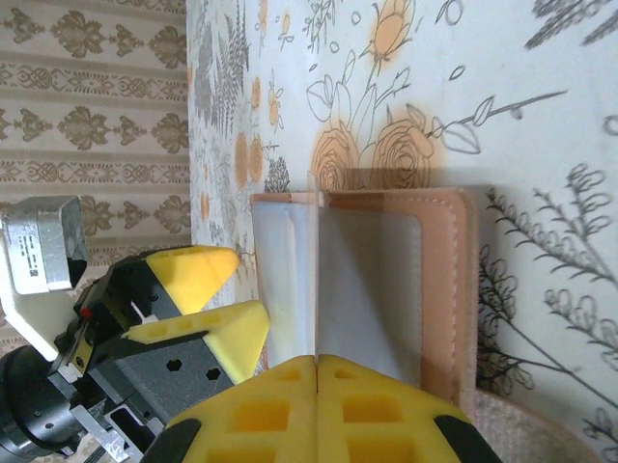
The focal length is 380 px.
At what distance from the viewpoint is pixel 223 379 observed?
16.5 centimetres

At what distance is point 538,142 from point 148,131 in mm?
675

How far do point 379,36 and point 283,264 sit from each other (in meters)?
0.098

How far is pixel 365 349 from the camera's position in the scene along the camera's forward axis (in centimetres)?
10.9

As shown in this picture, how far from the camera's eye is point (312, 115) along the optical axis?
0.504 feet

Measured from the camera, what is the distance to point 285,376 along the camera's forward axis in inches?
3.17

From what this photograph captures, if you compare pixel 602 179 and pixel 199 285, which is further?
pixel 199 285

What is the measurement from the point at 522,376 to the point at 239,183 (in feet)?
0.771

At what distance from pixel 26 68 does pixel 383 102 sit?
2.210 feet

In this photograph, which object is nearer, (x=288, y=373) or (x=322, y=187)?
(x=288, y=373)

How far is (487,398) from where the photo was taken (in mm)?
75

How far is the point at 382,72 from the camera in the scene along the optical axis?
107mm

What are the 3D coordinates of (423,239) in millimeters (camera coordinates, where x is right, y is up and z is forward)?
(24, -2, 82)

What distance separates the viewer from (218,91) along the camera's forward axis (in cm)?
34.3

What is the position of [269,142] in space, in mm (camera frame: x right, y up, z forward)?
(-23, 49, 208)

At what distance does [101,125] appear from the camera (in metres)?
0.612

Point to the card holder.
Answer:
[444,280]

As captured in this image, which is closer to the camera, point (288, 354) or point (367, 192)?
point (367, 192)
